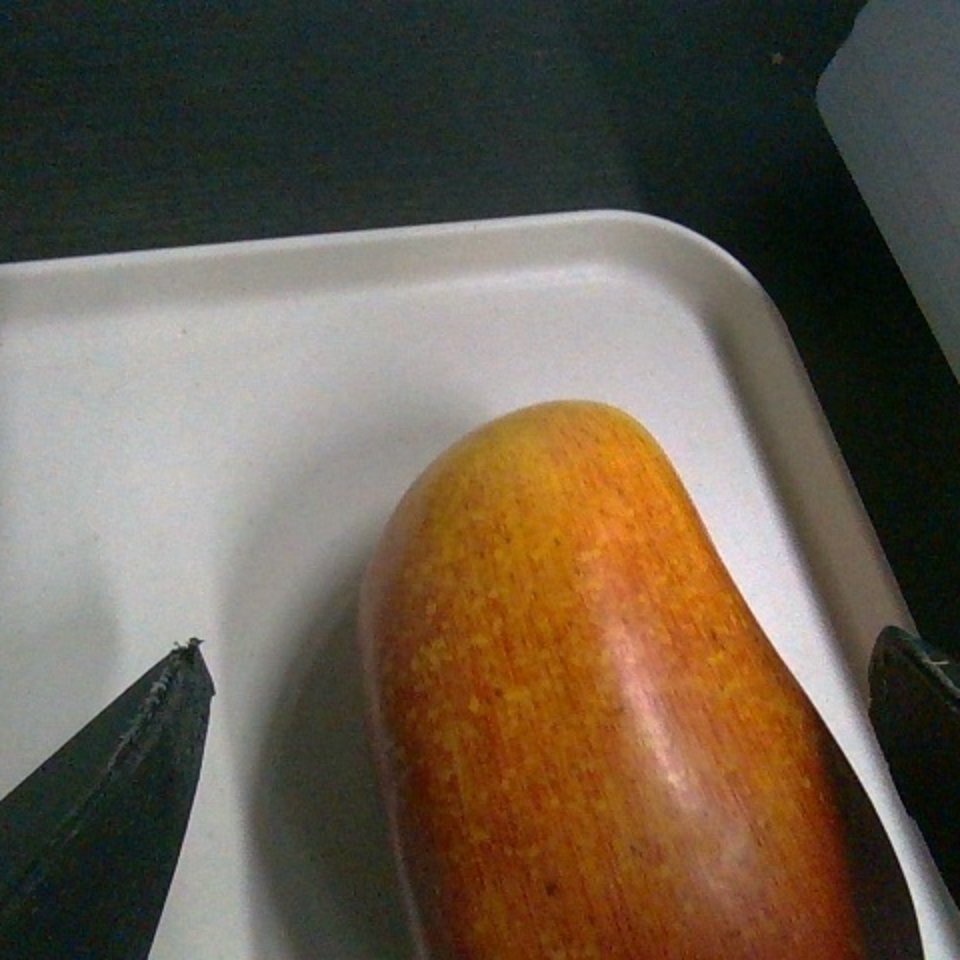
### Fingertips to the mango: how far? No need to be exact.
0.02 m in a straight line.

